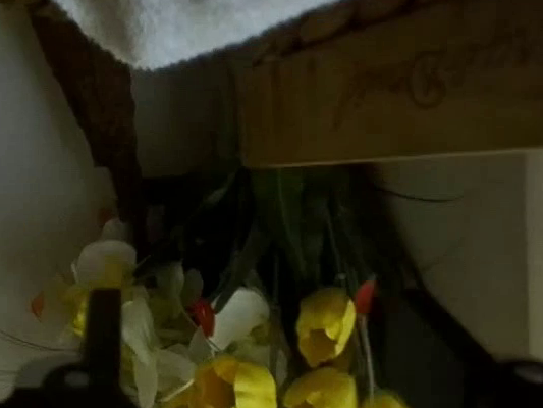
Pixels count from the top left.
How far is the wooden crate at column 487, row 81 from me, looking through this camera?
Close to 22.6 centimeters.

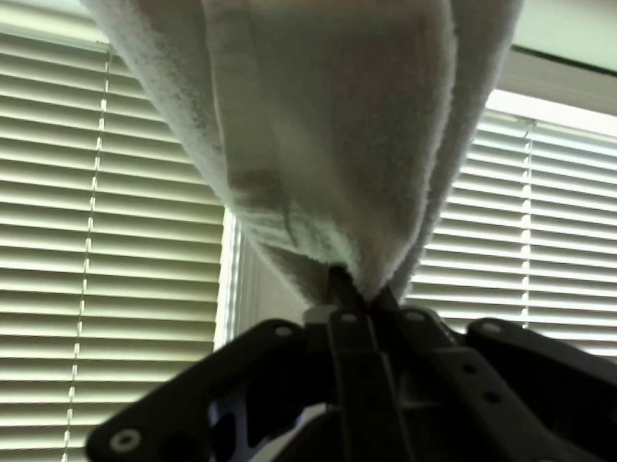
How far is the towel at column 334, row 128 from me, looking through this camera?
Close to 14.0 centimeters.

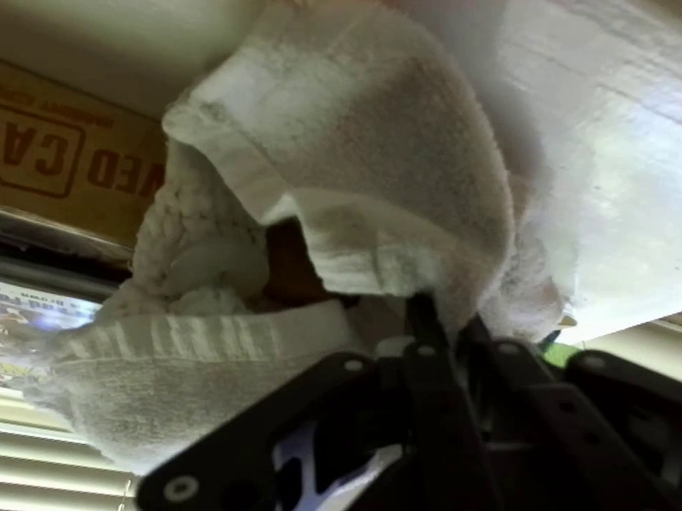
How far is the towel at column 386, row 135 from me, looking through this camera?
Close to 14.5 centimeters.

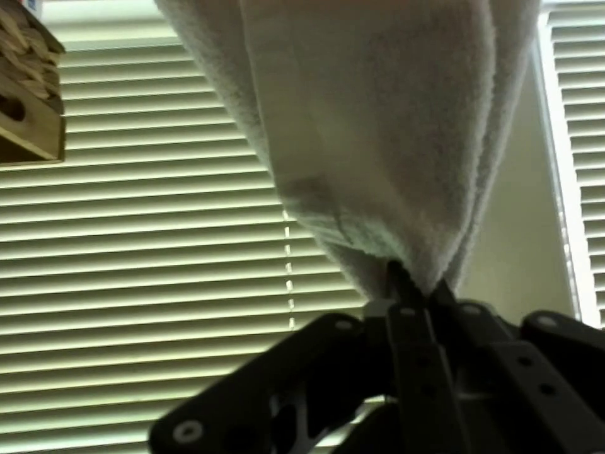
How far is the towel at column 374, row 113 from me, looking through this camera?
Close to 13.6 centimeters.

